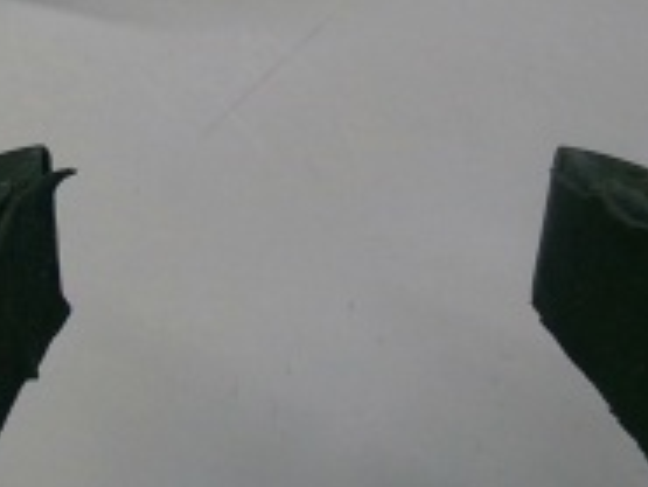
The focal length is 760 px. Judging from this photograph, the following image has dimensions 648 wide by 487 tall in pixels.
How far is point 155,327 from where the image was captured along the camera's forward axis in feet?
0.614

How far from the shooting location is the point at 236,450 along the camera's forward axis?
0.163m

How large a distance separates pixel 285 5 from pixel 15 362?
0.238 metres

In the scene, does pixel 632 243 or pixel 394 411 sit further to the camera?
pixel 394 411

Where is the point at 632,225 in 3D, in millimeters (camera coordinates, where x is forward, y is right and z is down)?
(87, 33, -2)

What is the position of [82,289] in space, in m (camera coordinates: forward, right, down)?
(0.198, -0.064, 0.012)

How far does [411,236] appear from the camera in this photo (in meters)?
0.201

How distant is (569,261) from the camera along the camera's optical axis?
0.098 meters

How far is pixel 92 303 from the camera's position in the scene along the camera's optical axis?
0.194m

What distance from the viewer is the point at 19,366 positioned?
0.088 meters

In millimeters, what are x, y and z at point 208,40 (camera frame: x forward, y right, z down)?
(283, -44, -78)

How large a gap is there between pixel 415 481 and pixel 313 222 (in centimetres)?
7.7

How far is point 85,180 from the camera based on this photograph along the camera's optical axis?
0.230 m

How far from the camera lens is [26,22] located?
1.022 feet

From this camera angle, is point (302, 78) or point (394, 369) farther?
point (302, 78)

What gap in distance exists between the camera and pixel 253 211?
0.699ft

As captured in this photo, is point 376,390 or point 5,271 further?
point 376,390

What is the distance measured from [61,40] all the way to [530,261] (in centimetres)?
20.7

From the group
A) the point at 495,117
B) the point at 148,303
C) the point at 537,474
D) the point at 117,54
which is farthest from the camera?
the point at 117,54

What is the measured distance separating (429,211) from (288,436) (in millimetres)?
74

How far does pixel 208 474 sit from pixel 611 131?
0.474 feet

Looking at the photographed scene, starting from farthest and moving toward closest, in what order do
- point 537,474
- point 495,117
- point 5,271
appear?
point 495,117 → point 537,474 → point 5,271

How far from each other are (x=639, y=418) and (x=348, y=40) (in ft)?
0.676
